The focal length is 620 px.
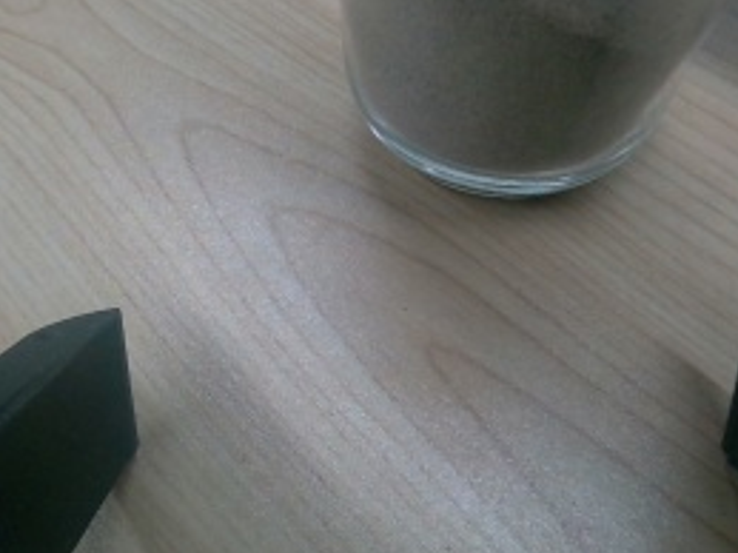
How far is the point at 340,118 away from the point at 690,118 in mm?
68

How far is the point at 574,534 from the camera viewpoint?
0.09 metres

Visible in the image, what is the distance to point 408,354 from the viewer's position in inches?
3.90

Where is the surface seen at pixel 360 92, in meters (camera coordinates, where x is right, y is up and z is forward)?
(-0.001, 0.032, 0.109)

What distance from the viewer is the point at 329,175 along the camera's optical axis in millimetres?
115

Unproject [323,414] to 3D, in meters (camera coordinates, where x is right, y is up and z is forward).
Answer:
(-0.007, -0.021, 0.095)

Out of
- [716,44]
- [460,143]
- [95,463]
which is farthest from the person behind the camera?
[716,44]

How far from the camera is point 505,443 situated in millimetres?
92

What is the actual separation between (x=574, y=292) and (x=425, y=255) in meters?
0.03

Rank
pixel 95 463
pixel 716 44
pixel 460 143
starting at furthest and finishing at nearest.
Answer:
pixel 716 44
pixel 460 143
pixel 95 463

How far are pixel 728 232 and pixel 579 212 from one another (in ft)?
0.09

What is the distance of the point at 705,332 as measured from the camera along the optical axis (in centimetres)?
10.0

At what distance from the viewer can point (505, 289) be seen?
10.4 cm

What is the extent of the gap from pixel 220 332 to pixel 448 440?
0.04m

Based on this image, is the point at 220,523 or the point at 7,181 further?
the point at 7,181

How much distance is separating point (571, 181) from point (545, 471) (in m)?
0.05

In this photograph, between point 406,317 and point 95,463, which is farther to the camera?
point 406,317

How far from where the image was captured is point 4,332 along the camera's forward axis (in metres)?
0.10

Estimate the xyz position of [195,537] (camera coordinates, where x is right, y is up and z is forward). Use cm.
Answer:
(-2.5, -3.7, 8.7)

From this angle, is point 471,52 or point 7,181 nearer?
point 471,52

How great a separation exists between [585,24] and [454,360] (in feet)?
0.17

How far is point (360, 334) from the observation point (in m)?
0.10

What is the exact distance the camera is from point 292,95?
0.12 meters
